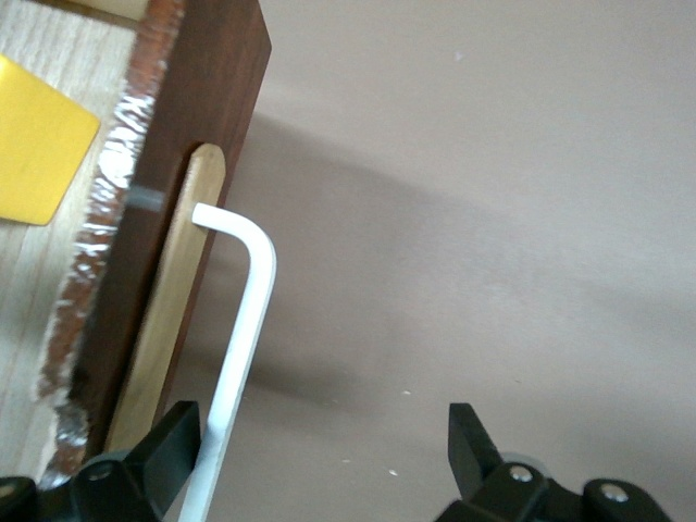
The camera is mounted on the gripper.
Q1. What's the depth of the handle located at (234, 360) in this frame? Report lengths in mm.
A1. Looking through the camera, the handle located at (234, 360) is about 145 mm away.

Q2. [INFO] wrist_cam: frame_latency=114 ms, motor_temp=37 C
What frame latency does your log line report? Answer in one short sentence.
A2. The frame latency is 114 ms.

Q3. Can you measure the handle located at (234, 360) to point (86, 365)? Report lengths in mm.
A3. The estimated distance from point (86, 365) to the handle located at (234, 360) is 44 mm.

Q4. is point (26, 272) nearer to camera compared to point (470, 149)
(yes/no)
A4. yes

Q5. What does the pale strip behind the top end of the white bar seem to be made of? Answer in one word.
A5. Wood

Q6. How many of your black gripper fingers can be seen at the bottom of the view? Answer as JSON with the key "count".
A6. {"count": 2}

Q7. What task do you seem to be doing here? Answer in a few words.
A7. Opening or closing a drawer

